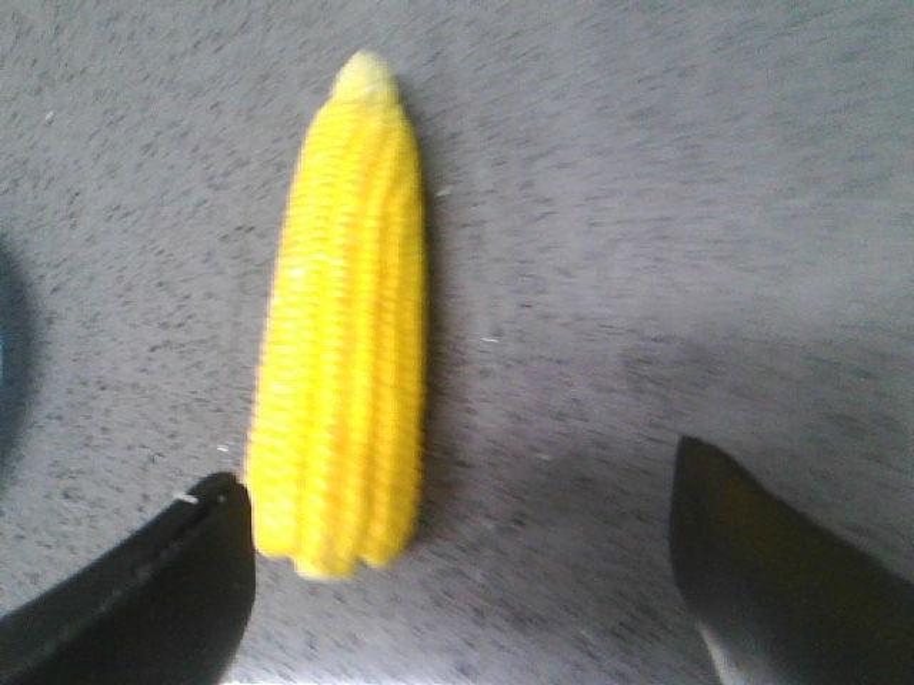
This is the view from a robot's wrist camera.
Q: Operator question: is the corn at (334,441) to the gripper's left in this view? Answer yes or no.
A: Yes
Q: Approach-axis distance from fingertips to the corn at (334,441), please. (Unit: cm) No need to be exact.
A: 8
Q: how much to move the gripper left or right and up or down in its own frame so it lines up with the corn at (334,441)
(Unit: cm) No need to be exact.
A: left 4, down 3
